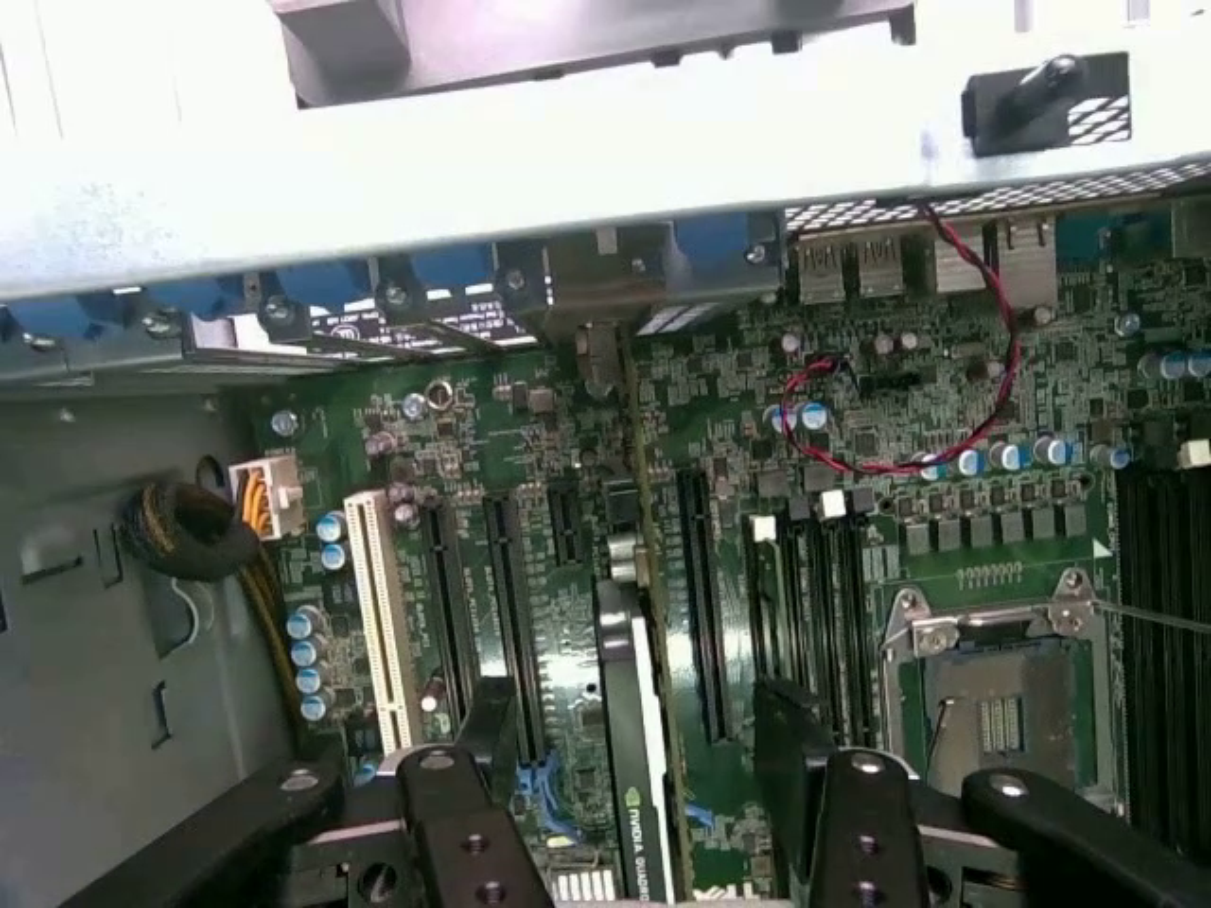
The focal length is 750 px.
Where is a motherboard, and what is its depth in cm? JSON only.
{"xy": [477, 490], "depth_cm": 23.9}
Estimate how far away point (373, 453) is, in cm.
22.7
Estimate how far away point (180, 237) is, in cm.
8.4
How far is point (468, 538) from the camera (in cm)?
24.0
